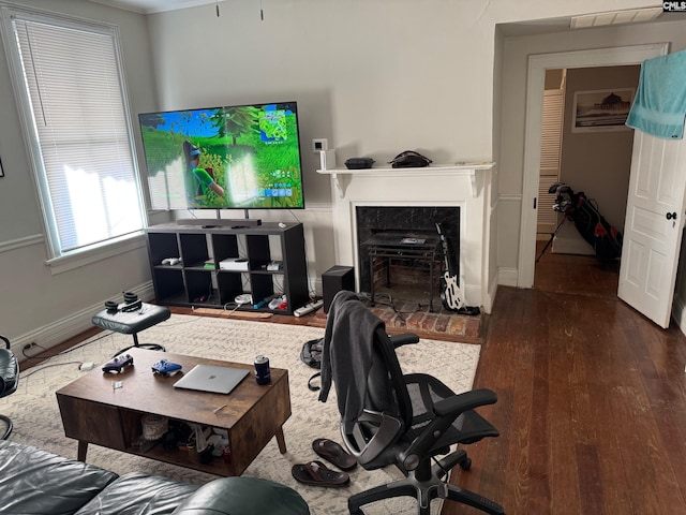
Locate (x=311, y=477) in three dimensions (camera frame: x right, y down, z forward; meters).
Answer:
(-0.14, 1.00, 2.11)

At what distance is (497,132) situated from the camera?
13.1ft

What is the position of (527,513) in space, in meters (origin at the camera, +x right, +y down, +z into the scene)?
(0.75, 1.04, 1.89)

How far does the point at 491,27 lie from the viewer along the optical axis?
3.44 m

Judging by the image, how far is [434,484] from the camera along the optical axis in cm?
181

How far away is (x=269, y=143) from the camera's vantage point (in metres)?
3.96

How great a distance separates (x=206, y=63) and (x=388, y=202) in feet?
7.19

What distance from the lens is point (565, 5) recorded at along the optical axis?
3.23 metres

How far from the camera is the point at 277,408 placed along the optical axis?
86.0 inches

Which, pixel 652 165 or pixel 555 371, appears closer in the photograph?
pixel 555 371

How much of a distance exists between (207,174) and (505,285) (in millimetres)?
3037

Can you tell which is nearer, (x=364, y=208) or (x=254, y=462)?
(x=254, y=462)

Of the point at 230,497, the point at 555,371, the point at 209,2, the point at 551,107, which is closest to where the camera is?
the point at 230,497

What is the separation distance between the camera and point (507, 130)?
13.9 feet

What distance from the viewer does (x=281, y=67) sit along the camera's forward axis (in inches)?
163

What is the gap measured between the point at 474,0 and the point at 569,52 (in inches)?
41.3

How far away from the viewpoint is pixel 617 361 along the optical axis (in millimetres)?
3064

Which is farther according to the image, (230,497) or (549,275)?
(549,275)

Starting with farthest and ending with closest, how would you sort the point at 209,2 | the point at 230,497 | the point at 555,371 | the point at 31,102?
the point at 209,2
the point at 31,102
the point at 555,371
the point at 230,497

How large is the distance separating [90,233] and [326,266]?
6.90ft

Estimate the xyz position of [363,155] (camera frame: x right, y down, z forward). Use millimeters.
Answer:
(184, -900, 4070)

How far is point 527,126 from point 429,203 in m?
1.21

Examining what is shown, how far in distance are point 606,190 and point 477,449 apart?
14.3ft
